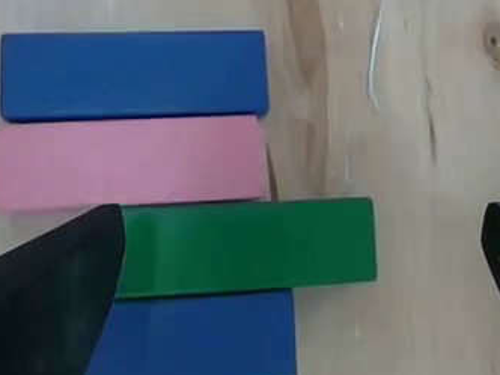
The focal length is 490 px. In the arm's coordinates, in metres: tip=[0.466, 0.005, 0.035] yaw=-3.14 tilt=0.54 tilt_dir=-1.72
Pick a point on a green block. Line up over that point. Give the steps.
Green block: pixel (252, 246)
Going straight down, the gripper lands at: (296, 229)
Gap right in the image ≈ -0.012 m
Gap up in the image ≈ -0.004 m
Image right, in the arm's axes = (cos(yaw), sin(yaw)) = (cos(-3.14), sin(-3.14)) = (-1.000, -0.002)
Image up, in the arm's axes = (-sin(yaw), cos(yaw)) = (0.002, -1.000)
Move = gap right × image right + gap up × image up = -0.012 × (-1.000, -0.002) + (-0.004) × (0.002, -1.000) = (0.012, 0.004) m
Goal = tip + move = (0.466, 0.005) + (0.012, 0.004) = (0.478, 0.009) m
Length of the move = √(0.012² + 0.004²) = 0.013 m
Lined up before the move (within 0.02 m)? 0.013 < 0.02, so yes
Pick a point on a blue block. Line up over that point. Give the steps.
Blue block: pixel (79, 76)
Going straight down, the gripper lands at: (296, 229)
Gap right in the image ≈ -0.061 m
Gap up in the image ≈ 0.042 m
Image right, in the arm's axes = (cos(yaw), sin(yaw)) = (cos(-3.14), sin(-3.14)) = (-1.000, -0.002)
Image up, in the arm's axes = (-sin(yaw), cos(yaw)) = (0.002, -1.000)
Move = gap right × image right + gap up × image up = -0.061 × (-1.000, -0.002) + 0.042 × (0.002, -1.000) = (0.061, -0.042) m
Goal = tip + move = (0.466, 0.005) + (0.061, -0.042) = (0.527, -0.037) m
Length of the move = √(0.061² + (-0.042)²) = 0.074 m
Lined up before the move (within 0.02 m)? 0.074 ≥ 0.02, so no
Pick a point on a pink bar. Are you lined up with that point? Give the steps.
Pink bar: pixel (142, 161)
Going straight down, the gripper lands at: (296, 229)
Gap right in the image ≈ -0.043 m
Gap up in the image ≈ 0.018 m
Image right, in the arm's axes = (cos(yaw), sin(yaw)) = (cos(-3.14), sin(-3.14)) = (-1.000, -0.002)
Image up, in the arm's axes = (-sin(yaw), cos(yaw)) = (0.002, -1.000)
Move = gap right × image right + gap up × image up = -0.043 × (-1.000, -0.002) + 0.018 × (0.002, -1.000) = (0.043, -0.018) m
Goal = tip + move = (0.466, 0.005) + (0.043, -0.018) = (0.509, -0.013) m
Length of the move = √(0.043² + (-0.018)²) = 0.047 m
Lined up (within 0.02 m)? 0.047 ≥ 0.02, so no
